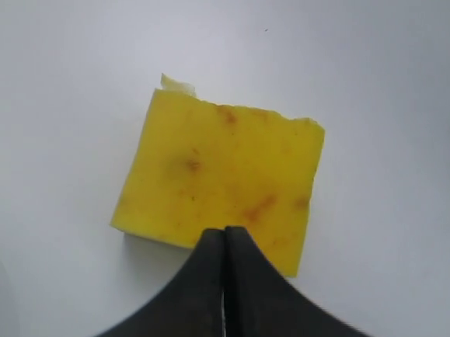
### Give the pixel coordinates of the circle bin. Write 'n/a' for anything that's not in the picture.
n/a

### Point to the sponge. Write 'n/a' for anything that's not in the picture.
(221, 182)

